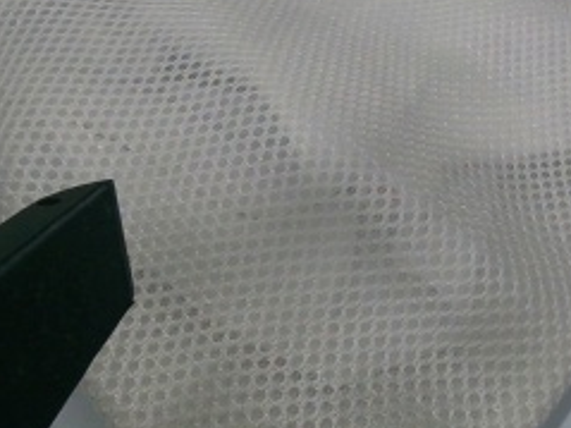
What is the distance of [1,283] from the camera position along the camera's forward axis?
6.8cm

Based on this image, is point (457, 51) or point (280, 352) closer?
point (280, 352)

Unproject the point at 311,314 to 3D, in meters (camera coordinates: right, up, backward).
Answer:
(0.008, -0.027, -0.142)

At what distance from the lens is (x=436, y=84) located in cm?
18.7

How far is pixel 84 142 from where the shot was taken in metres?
0.161

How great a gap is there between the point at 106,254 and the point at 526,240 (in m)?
0.121

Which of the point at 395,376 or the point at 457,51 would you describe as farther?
the point at 457,51

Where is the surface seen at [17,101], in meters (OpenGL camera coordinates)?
(-0.081, 0.034, -0.167)

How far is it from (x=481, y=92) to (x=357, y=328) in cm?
10.4

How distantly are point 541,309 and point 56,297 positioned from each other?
0.123 m

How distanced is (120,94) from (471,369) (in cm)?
13.4

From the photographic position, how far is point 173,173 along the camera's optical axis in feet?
0.521

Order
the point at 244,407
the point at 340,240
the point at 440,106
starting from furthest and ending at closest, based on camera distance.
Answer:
the point at 440,106 > the point at 340,240 > the point at 244,407

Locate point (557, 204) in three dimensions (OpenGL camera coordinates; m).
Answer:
(0.088, 0.003, -0.159)

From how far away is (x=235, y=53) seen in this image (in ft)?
0.601

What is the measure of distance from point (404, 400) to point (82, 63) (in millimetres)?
144

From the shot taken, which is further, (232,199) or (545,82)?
(545,82)

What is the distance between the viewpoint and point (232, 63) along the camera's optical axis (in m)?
0.180

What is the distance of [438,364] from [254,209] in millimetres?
67

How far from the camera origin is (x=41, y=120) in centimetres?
16.4

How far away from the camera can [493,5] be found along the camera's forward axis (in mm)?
210

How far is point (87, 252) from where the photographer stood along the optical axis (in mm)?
84

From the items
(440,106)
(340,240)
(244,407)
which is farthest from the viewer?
(440,106)
